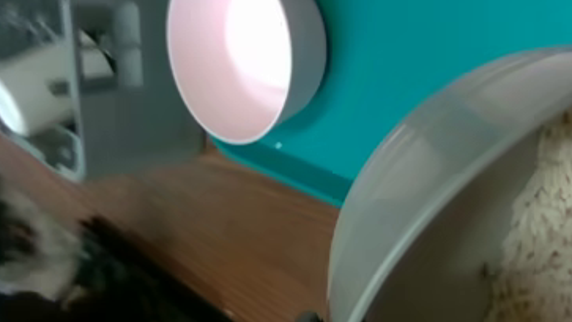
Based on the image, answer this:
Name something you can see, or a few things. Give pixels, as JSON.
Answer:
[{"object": "white bowl", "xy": [459, 188]}]

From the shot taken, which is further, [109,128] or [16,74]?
[16,74]

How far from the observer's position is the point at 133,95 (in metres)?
0.387

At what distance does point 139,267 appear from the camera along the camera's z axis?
54.7cm

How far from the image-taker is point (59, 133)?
463 millimetres

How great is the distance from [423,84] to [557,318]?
172 mm

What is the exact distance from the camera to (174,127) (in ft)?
1.371

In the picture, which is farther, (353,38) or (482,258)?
(353,38)

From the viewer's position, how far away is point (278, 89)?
355 millimetres

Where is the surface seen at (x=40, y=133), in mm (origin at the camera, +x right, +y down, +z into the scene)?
(-210, -24, 458)

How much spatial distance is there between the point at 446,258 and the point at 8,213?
8.966 ft

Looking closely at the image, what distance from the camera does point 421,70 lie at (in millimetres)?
279

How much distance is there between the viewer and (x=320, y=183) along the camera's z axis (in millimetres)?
342

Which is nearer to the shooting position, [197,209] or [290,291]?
[290,291]

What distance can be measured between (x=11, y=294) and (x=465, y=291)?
1.517 feet

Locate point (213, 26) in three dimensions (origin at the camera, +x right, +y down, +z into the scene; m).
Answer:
(-0.049, -0.094, 0.359)

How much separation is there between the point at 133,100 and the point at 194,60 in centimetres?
6.1

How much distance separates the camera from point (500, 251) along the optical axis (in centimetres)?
13.3
